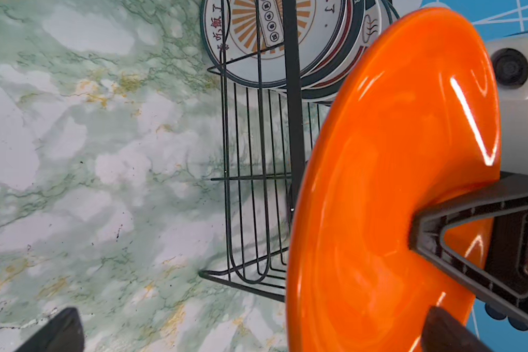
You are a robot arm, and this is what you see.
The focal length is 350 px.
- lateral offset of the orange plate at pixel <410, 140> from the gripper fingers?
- 2.9 in to the right, roughly.
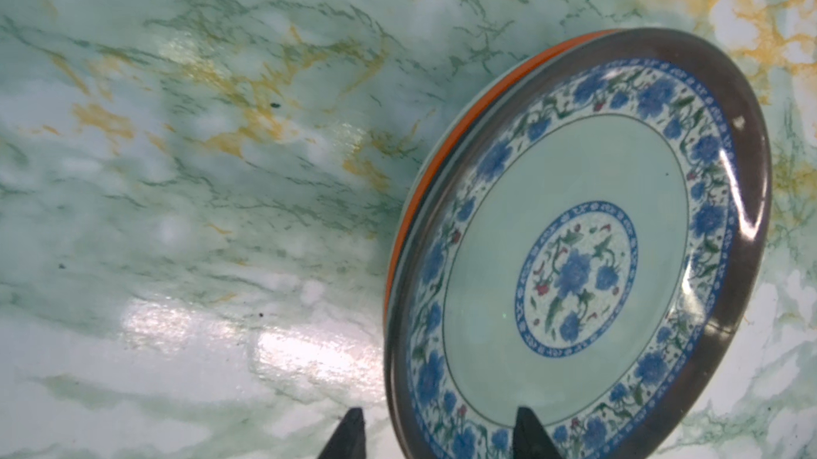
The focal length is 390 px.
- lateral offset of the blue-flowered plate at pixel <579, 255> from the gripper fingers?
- 2.1 in to the right, roughly.
